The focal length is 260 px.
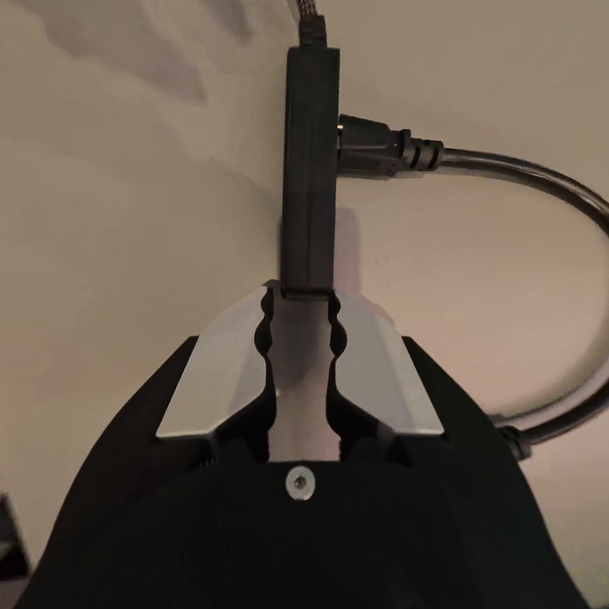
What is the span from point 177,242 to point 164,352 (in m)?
0.067

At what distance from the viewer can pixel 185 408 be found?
69mm

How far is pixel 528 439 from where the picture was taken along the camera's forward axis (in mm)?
147

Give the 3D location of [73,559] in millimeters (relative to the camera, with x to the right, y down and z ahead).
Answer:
(-40, 44, 44)

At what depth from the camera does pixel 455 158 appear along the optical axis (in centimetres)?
14.5

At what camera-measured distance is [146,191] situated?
15.3 centimetres

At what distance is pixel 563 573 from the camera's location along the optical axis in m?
0.042

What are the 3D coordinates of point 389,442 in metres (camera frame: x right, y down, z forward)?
(0.021, 0.034, 0.063)

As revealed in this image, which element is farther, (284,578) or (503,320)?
(503,320)

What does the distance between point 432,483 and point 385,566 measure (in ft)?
0.056

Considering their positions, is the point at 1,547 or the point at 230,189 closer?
the point at 230,189

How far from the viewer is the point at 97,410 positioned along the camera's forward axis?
0.155 m

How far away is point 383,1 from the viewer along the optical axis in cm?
15.2

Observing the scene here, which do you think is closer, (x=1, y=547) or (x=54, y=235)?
(x=54, y=235)

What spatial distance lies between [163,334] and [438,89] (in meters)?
0.222

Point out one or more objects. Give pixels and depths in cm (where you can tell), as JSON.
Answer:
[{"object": "grey bench", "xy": [132, 230], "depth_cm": 15.4}, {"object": "black power strip", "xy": [311, 171], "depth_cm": 12.0}, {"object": "braided cable", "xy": [310, 23]}, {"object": "thick black power cord", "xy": [543, 184]}, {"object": "black plug", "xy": [369, 150], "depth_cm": 13.4}]

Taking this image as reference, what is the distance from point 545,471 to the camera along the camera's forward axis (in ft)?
0.516

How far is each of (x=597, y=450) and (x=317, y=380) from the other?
178mm
